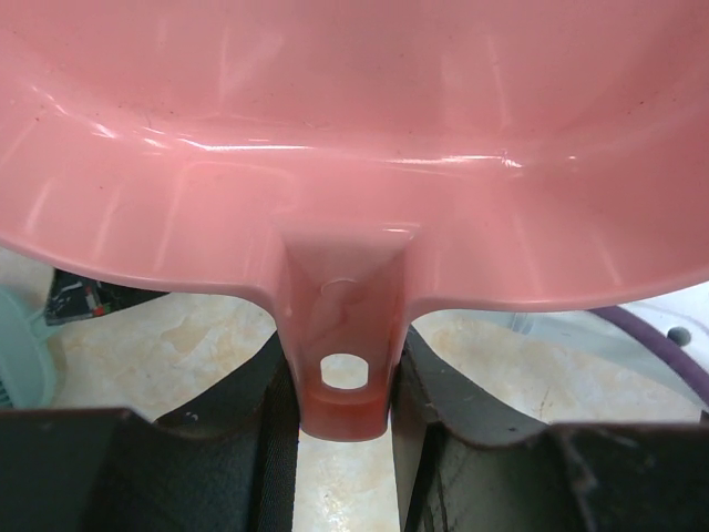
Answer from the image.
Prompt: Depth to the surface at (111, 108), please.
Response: approximately 98 mm

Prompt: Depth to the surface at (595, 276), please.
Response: approximately 84 mm

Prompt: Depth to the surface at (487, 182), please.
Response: approximately 99 mm

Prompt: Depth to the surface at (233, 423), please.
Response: approximately 71 mm

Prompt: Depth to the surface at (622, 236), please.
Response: approximately 86 mm

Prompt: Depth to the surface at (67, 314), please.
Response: approximately 341 mm

